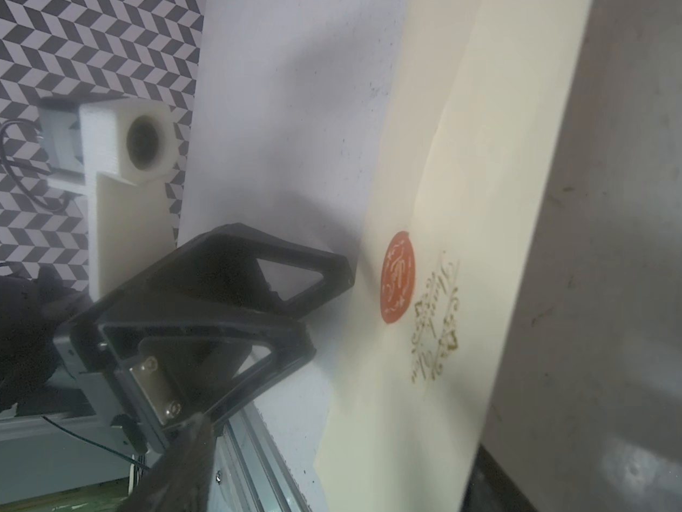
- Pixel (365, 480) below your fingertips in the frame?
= yes
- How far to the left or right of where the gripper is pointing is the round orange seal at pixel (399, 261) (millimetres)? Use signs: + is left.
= -34
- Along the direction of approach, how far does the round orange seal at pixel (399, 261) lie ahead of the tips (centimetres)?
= 4.8
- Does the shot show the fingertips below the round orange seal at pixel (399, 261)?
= yes
